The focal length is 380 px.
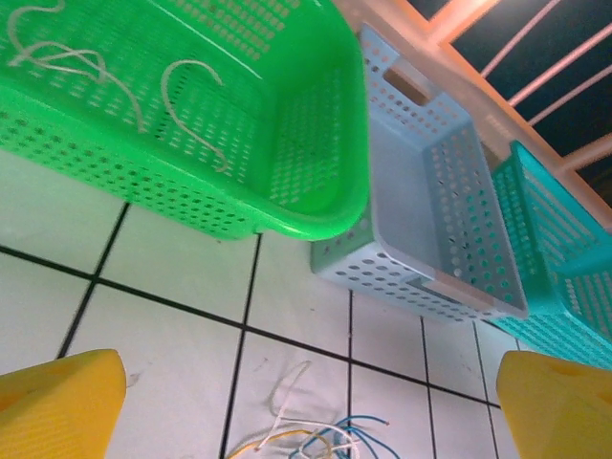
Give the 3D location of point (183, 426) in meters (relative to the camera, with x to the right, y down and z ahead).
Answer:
(-0.069, 0.111, 0.212)

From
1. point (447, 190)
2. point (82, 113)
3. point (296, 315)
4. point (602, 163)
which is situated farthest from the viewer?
point (602, 163)

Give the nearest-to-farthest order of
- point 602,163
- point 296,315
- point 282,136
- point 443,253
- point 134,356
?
point 134,356 → point 296,315 → point 282,136 → point 443,253 → point 602,163

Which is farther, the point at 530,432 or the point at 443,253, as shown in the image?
the point at 443,253

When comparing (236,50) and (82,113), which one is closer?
(82,113)

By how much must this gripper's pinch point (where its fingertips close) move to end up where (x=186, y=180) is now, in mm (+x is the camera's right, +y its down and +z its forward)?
(-54, -57, 75)

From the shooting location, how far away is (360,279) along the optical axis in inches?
12.49

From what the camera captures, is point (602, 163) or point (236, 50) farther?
point (602, 163)

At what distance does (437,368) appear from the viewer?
372 millimetres

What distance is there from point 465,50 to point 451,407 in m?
0.434

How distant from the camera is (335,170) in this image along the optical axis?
0.868ft

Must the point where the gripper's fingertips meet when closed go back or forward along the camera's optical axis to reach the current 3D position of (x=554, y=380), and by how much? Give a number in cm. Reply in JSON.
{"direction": "back", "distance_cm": 1.9}

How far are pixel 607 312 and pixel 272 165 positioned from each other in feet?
2.025

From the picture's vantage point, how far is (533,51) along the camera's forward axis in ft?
1.595

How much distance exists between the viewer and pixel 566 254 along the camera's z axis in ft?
2.154

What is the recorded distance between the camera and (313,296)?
31.3cm

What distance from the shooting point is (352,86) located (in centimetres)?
31.0

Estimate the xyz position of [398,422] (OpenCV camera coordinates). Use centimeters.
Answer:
(7.8, 15.9, 31.3)

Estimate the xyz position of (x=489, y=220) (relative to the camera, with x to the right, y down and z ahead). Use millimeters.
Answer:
(208, -13, 423)

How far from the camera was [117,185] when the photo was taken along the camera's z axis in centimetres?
21.6

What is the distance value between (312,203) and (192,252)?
0.294ft

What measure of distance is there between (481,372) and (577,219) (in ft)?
1.136

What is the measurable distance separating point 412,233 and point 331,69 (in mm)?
209

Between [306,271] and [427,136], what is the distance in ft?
1.038

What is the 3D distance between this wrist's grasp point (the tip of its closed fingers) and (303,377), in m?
0.195

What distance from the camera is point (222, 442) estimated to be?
0.728 ft

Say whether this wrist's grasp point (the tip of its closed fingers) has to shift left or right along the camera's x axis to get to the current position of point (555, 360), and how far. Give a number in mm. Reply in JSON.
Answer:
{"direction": "right", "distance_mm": 54}
